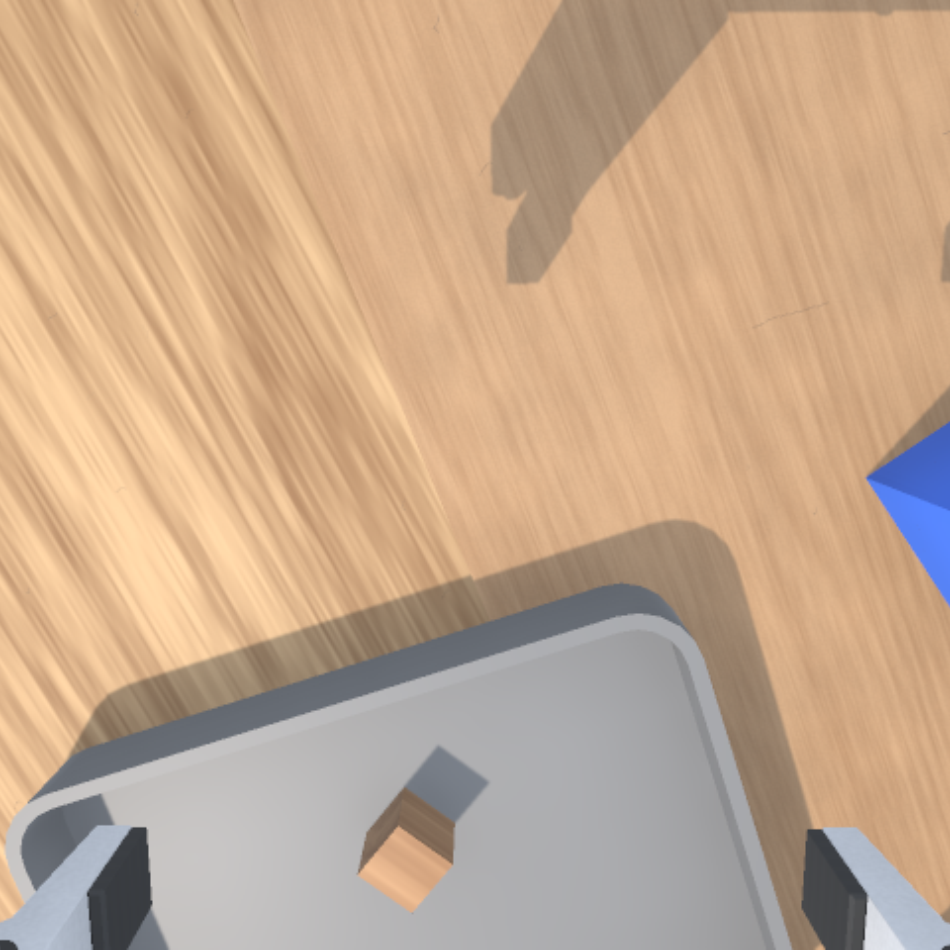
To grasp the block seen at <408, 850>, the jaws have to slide left.
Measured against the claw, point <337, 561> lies left.
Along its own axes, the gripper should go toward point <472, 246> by zero centimetres to the left and ten centimetres up.
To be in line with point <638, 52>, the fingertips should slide four centimetres to the right.
